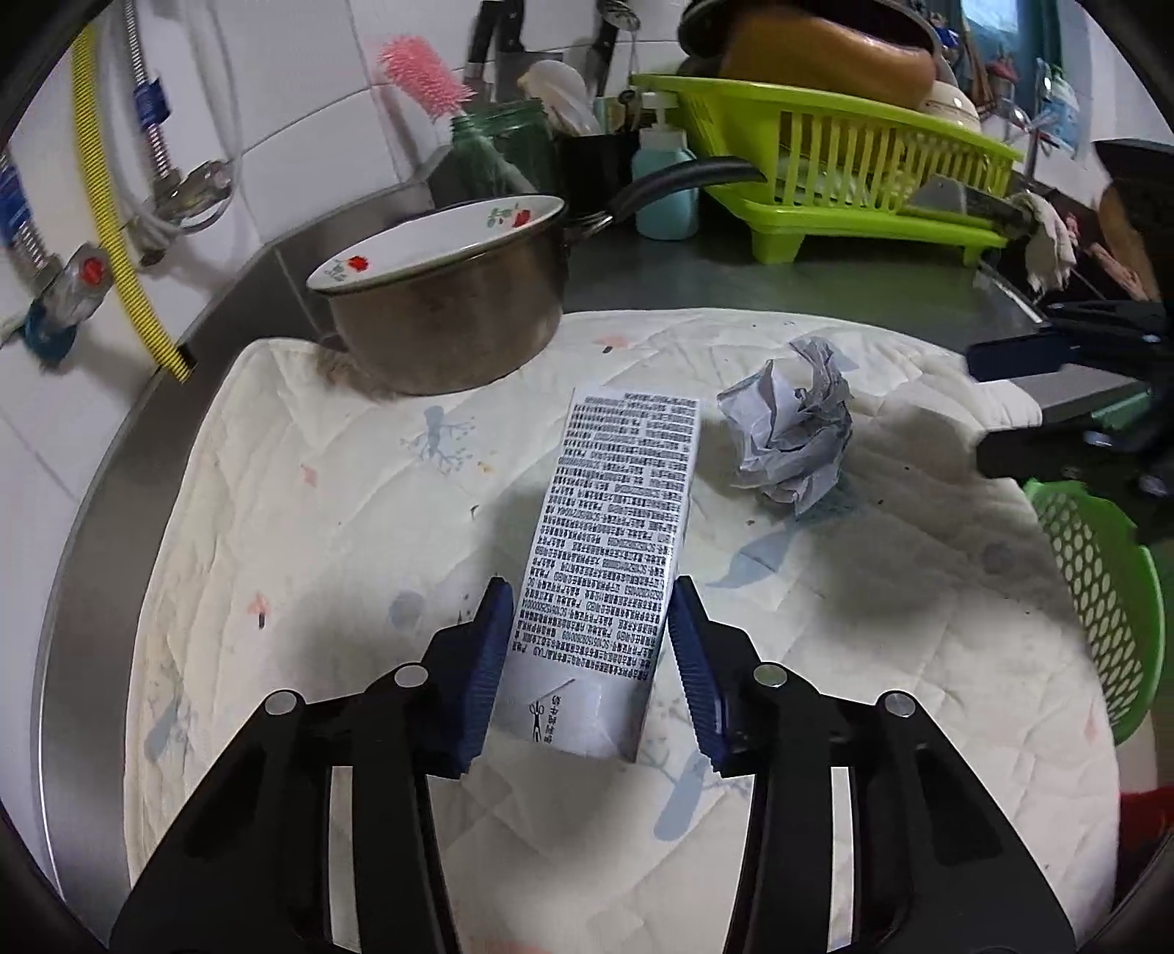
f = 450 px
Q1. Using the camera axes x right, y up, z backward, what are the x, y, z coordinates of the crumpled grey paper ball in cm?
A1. [8.6, 1.8, -18.3]

